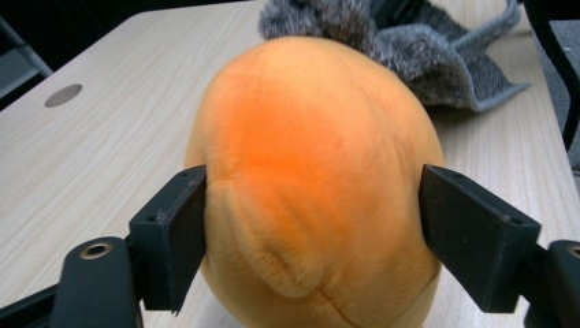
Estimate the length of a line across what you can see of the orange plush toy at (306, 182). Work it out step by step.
Physical size ≈ 6.5 cm
Edge pixels: (208, 182), (419, 182)
Size in pixels = 419 − 208 = 211 px
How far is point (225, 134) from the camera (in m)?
0.08
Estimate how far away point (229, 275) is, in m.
0.08
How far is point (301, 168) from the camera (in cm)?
7.8
